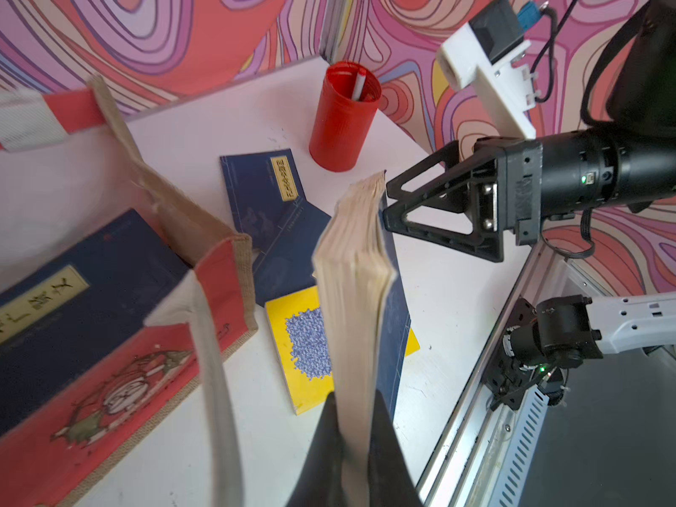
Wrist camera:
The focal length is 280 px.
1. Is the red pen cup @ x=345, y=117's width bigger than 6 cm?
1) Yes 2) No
1
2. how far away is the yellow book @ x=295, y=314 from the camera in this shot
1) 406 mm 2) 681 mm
1
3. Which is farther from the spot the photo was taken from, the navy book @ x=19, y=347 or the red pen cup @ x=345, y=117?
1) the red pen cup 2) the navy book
1
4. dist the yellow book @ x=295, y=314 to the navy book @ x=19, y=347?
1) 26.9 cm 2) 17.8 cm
1
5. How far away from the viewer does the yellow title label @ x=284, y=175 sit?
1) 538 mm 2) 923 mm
1
